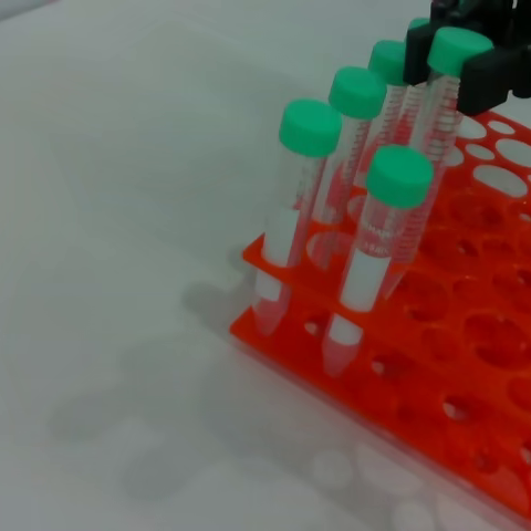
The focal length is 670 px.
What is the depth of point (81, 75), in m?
0.434
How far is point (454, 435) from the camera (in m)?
0.279
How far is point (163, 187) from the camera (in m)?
0.370
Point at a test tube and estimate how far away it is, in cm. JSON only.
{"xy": [310, 126], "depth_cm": 22.1}
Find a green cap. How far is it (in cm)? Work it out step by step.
Location: (398, 181)
Edge pixels: (371, 167), (429, 186)
Size in pixels = √((429 − 371)² + (186 − 167)²) = 61 px
True size ≈ 1.9 cm
Depth = focal length × true size / size in pixels = 670 × 1.9 / 61 = 20.9 cm
